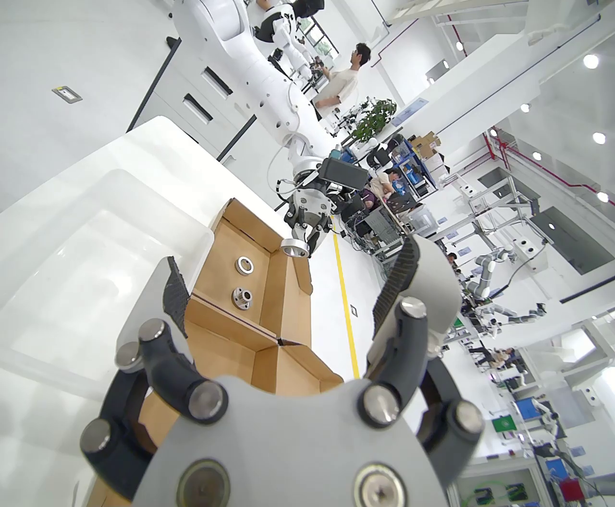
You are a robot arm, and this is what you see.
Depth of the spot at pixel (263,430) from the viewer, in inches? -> approximately 2.1 in
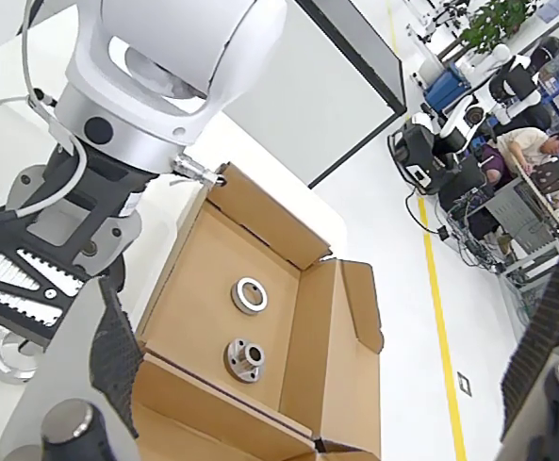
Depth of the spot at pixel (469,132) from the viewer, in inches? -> approximately 151.5 in
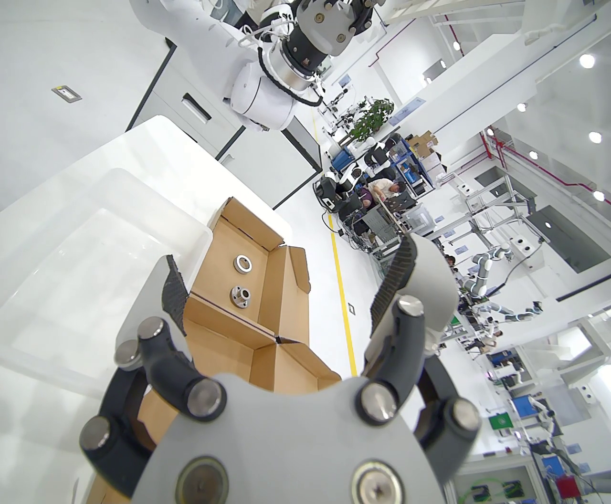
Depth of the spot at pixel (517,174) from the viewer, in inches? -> approximately 217.3 in
